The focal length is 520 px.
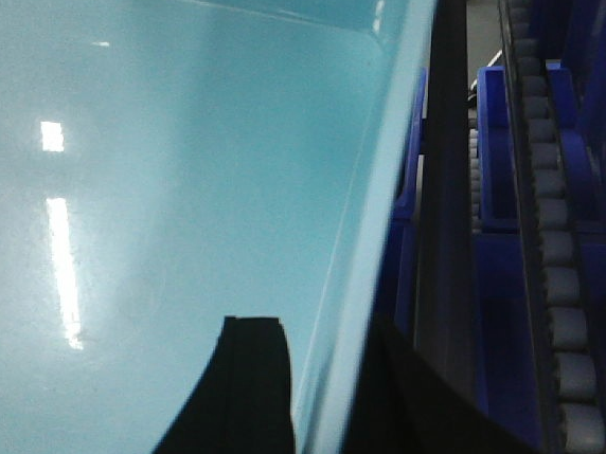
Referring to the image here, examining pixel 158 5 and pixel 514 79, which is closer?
pixel 158 5

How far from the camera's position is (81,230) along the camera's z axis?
0.635 feet

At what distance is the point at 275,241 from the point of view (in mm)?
197

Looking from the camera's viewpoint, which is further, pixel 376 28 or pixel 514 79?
pixel 514 79

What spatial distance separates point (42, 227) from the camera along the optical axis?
0.19m

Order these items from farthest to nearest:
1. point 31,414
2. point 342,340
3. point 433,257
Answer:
point 433,257 > point 31,414 > point 342,340

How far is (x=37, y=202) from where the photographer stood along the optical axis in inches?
7.67

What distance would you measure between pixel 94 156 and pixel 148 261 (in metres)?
0.05

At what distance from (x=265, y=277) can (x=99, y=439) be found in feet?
0.24

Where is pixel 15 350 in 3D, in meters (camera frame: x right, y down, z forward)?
(-0.098, 0.042, 0.182)

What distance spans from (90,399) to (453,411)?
141 millimetres

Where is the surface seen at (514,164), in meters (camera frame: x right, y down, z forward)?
(0.206, -0.061, 0.513)

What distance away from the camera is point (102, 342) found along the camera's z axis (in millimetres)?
185

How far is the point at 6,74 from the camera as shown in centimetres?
20.3

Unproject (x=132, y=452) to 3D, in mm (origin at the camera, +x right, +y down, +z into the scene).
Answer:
(-54, 72, 172)

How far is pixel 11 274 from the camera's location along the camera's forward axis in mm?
189

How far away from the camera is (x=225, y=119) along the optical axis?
0.21 metres

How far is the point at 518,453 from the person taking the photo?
0.221ft

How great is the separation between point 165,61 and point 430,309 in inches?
9.32

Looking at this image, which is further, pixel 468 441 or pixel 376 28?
pixel 376 28

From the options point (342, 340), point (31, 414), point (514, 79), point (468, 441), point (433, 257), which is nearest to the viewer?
point (468, 441)

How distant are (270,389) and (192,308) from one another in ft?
0.37

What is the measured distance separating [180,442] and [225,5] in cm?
18.4
